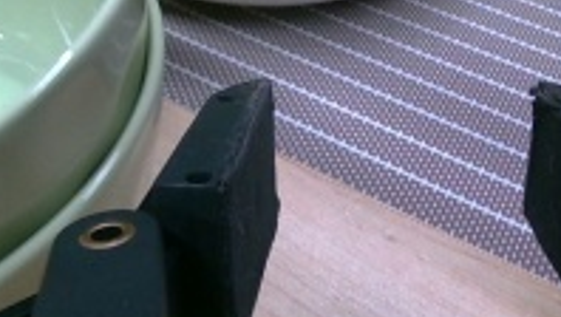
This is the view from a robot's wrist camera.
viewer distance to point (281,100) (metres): 0.201
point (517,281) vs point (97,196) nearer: point (97,196)
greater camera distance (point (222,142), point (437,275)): point (437,275)
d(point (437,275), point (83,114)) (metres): 0.105
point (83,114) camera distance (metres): 0.097
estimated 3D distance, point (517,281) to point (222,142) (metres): 0.112
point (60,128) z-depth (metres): 0.092
